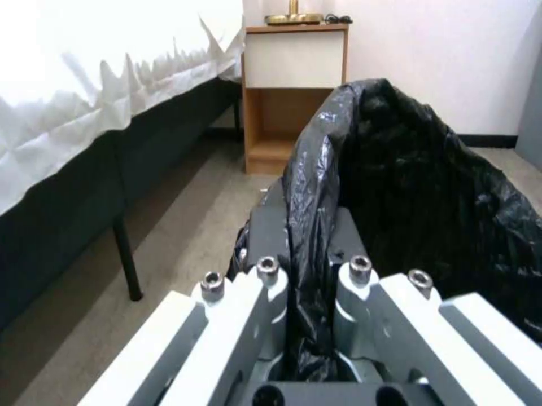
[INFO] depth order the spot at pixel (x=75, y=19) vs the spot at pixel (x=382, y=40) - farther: The spot at pixel (x=382, y=40)
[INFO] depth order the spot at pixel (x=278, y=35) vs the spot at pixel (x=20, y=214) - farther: The spot at pixel (x=278, y=35)
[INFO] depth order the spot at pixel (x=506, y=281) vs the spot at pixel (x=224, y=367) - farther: The spot at pixel (x=506, y=281)
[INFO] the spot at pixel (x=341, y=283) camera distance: 8.5 centimeters
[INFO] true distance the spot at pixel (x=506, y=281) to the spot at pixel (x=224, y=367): 22.5 centimeters
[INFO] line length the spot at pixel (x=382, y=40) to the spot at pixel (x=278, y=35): 59.6 centimeters
